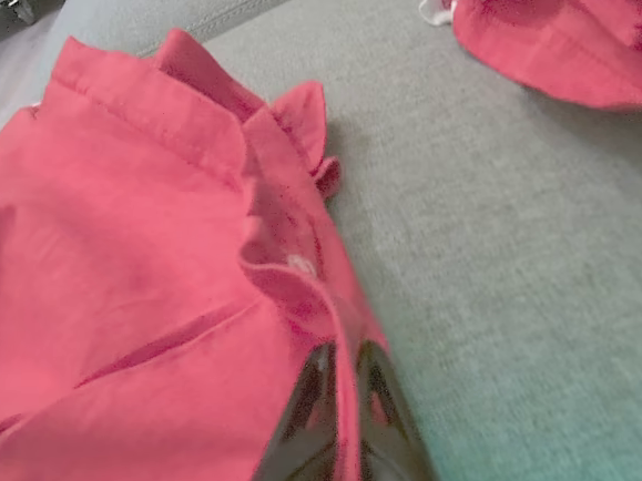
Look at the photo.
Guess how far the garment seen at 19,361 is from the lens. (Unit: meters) 0.156 m
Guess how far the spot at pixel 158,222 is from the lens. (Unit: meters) 0.175 m
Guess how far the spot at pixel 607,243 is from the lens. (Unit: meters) 0.134 m
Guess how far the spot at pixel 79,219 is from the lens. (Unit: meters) 0.177 m
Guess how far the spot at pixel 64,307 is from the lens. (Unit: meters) 0.151 m
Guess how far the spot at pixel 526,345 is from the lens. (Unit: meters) 0.124 m
